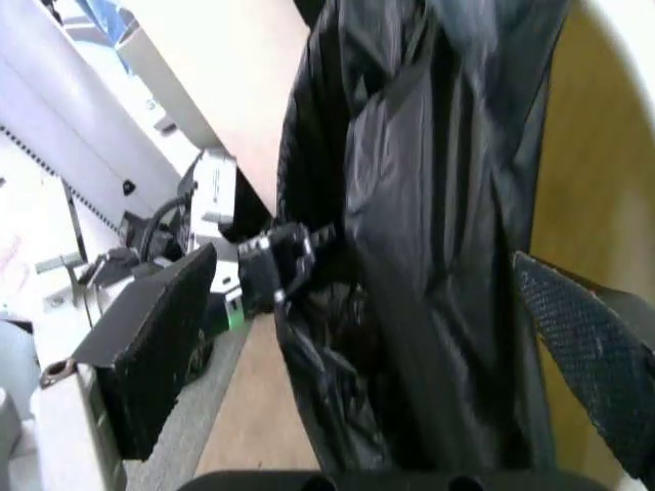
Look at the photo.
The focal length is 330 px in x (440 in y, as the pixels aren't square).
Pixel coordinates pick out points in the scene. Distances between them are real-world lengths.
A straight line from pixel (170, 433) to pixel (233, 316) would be 28in long.
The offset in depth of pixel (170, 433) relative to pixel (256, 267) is 22in.
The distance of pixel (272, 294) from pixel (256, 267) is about 1in.
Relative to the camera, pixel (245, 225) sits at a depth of 36in.
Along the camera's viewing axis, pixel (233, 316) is 12in out.
